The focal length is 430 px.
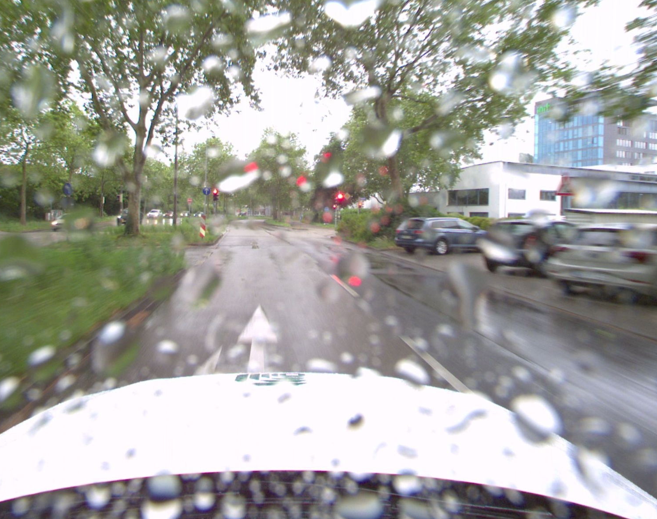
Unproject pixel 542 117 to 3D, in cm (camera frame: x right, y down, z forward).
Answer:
(600, -407, 1293)

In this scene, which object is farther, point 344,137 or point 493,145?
point 344,137

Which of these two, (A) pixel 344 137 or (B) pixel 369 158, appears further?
(A) pixel 344 137

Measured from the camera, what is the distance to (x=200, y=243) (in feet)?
63.6

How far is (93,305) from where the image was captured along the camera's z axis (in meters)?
5.65

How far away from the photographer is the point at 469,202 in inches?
2632

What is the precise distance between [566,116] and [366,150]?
43123 mm

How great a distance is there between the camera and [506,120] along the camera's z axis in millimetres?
20629

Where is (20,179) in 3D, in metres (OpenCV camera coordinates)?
(-27.65, -6.94, 34.18)

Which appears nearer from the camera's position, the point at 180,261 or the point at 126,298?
the point at 126,298

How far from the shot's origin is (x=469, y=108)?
65.2ft

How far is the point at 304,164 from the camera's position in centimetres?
7637

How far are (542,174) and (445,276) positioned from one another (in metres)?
60.9

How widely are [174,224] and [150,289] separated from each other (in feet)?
90.0

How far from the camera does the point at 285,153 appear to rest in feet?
200

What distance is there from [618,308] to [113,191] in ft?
247

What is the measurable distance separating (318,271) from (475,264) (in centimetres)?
582

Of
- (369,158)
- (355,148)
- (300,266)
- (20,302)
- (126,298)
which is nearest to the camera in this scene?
(20,302)

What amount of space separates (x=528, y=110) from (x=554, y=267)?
57.0 feet

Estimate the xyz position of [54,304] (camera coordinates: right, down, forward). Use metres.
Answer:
(-3.78, 0.63, 5.47)

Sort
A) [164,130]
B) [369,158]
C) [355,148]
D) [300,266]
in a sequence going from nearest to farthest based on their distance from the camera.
1. [300,266]
2. [164,130]
3. [355,148]
4. [369,158]

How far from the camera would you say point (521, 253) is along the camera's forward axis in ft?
38.8

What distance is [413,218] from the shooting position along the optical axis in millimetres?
17920
